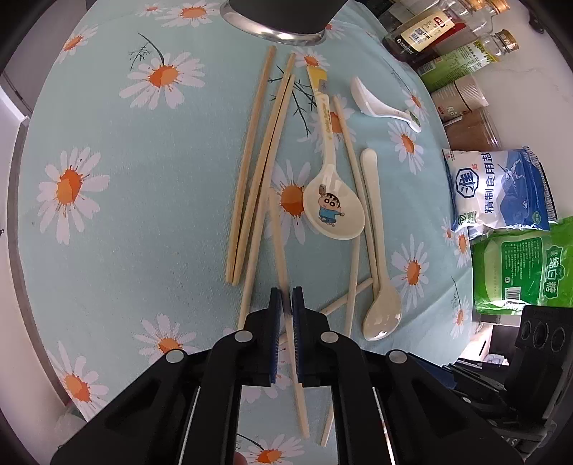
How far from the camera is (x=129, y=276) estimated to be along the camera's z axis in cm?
9.8

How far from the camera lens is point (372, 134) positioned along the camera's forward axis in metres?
0.174

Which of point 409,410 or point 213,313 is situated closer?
point 409,410

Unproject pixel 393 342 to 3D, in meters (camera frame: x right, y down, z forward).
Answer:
(0.096, 0.094, 0.170)

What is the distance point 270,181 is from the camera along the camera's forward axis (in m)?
0.132

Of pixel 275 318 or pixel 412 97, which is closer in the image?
pixel 275 318

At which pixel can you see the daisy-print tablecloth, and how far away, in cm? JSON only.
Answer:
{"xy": [125, 214], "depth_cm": 9.9}

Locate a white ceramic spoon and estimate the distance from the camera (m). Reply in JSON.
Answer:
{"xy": [379, 107], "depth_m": 0.173}

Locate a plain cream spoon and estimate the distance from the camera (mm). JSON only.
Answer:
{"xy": [381, 314], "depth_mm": 151}

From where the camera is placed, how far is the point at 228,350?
7.0cm

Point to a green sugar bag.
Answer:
(523, 265)

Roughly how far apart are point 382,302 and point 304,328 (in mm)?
90

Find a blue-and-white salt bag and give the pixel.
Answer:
(501, 189)

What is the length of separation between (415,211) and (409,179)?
0.032 meters

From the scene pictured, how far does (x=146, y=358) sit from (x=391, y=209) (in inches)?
8.38

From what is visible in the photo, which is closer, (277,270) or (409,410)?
(409,410)

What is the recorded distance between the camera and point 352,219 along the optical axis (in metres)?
0.142

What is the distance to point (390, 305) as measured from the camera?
154 mm

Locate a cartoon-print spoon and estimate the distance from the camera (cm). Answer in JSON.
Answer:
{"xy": [333, 211], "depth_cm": 14.6}

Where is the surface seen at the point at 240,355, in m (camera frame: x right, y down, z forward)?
(-0.017, 0.042, 0.070)

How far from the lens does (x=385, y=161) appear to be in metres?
0.177

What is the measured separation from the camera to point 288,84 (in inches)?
5.60

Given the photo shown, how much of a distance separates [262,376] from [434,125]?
342mm
